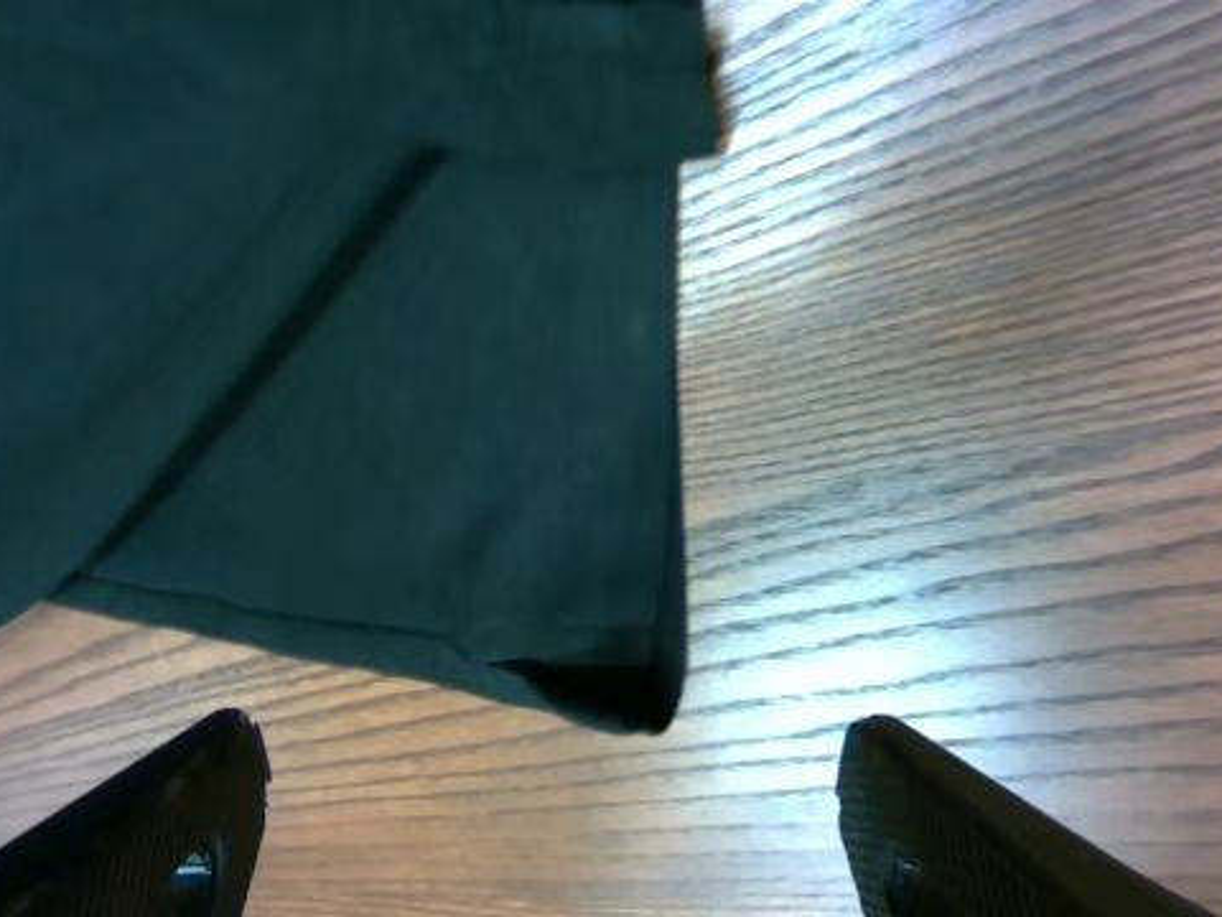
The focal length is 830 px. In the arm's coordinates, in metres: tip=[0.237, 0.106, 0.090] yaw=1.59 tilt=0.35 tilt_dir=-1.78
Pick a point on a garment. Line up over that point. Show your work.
Garment: pixel (210, 266)
Where the gripper would land: (703, 464)
Gap right in the image ≈ -0.127 m
Gap up in the image ≈ 0.038 m
Image right, in the arm's axes = (cos(yaw), sin(yaw)) = (cos(1.59), sin(1.59)) = (-0.019, 1.000)
Image up, in the arm's axes = (-sin(yaw), cos(yaw)) = (-1.000, -0.019)
Move = gap right × image right + gap up × image up = -0.127 × (-0.019, 1.000) + 0.038 × (-1.000, -0.019) = (-0.036, -0.128) m
Goal = tip + move = (0.237, 0.106) + (-0.036, -0.128) = (0.201, -0.022) m
Length of the move = √((-0.036)² + (-0.128)²) = 0.133 m
Lined up before moving (within 0.02 m)? 0.133 ≥ 0.02, so no
